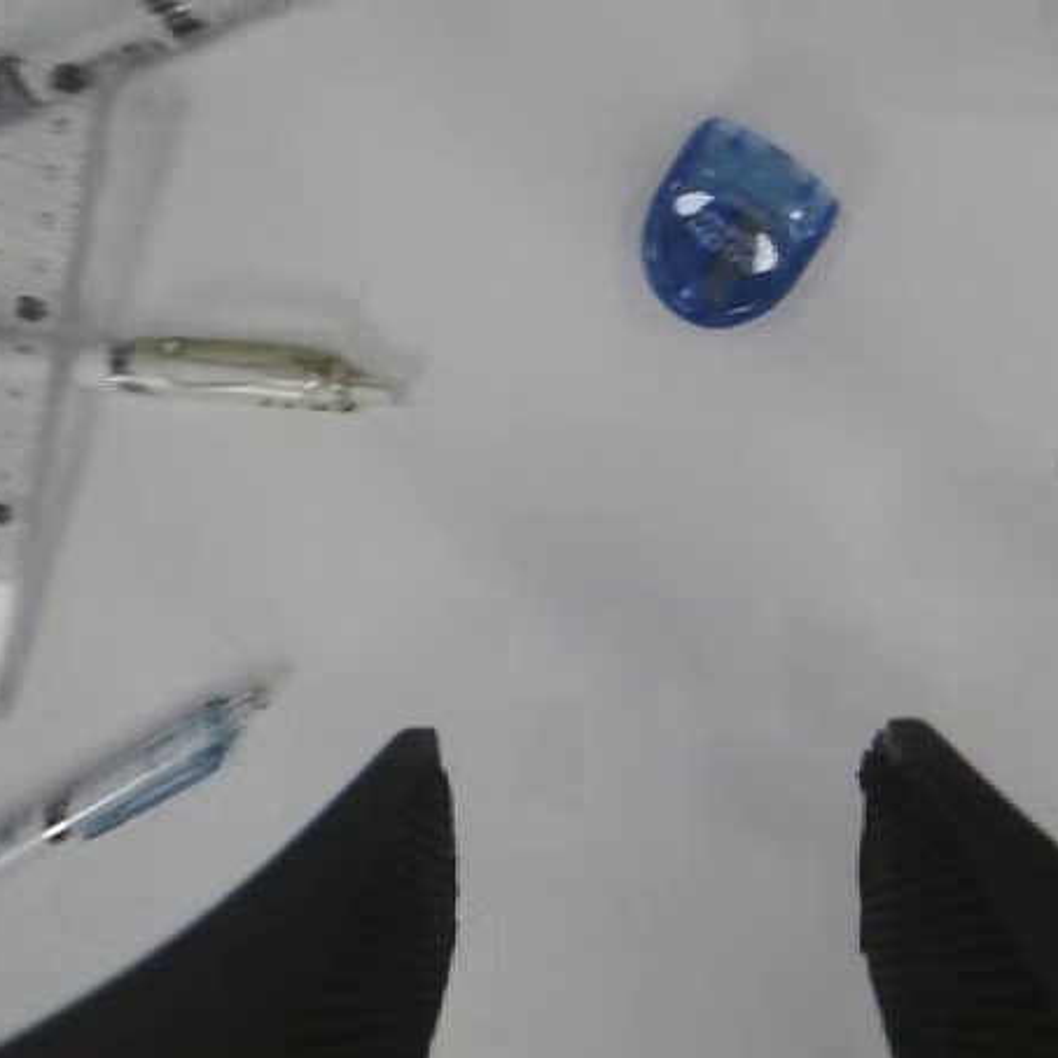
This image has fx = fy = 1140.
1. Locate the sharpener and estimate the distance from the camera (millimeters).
(734, 223), 244 millimeters
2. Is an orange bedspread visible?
no
